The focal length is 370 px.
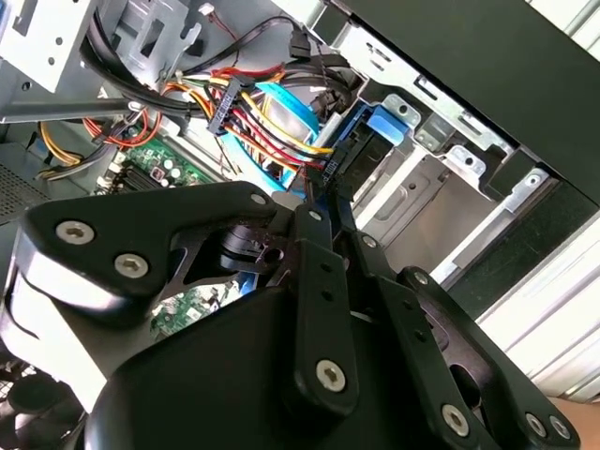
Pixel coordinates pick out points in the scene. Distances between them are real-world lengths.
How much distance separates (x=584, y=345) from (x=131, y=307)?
41.6cm

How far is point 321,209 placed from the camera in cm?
12.6

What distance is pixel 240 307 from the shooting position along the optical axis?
0.259ft

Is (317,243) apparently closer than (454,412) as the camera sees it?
No

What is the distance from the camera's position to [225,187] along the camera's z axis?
10.9 centimetres

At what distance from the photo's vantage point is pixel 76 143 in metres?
0.354

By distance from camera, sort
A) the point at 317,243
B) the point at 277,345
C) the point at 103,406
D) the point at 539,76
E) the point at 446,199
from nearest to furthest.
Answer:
the point at 103,406 < the point at 277,345 < the point at 317,243 < the point at 539,76 < the point at 446,199

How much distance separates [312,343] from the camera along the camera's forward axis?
6.8 centimetres

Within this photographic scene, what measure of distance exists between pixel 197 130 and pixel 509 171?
262 millimetres

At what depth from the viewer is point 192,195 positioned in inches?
3.87

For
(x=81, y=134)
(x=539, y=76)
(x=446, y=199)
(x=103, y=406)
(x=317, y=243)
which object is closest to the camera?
(x=103, y=406)

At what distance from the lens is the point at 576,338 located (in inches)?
13.43

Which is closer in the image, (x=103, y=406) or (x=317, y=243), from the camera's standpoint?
(x=103, y=406)

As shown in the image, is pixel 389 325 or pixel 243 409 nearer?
pixel 243 409

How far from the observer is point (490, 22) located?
12.9cm

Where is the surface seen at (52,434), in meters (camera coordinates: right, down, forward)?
(-0.208, 0.178, 0.309)

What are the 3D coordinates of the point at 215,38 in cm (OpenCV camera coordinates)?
(-7.0, -15.4, 30.8)

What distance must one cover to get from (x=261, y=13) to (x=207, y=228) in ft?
0.855

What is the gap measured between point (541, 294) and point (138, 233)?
0.367 m

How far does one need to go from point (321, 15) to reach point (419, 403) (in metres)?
0.136

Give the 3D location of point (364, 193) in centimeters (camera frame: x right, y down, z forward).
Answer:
(3.2, -1.4, 18.0)

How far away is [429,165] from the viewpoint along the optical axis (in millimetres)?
312
